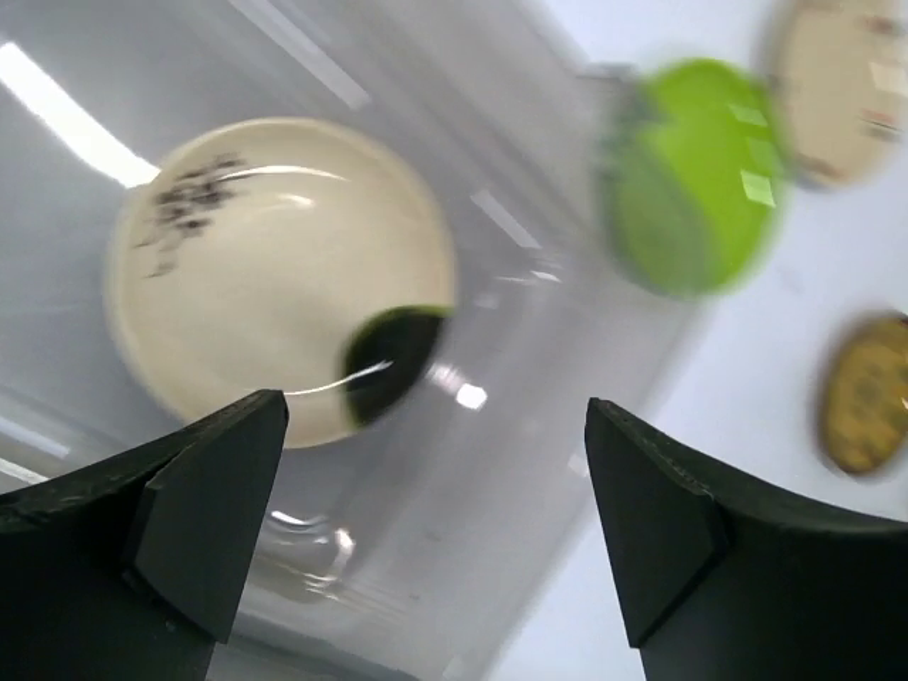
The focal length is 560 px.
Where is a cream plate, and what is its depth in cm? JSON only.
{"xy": [281, 258], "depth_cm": 26.4}
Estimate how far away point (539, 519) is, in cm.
36.9
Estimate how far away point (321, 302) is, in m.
0.27
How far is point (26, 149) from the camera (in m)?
0.23
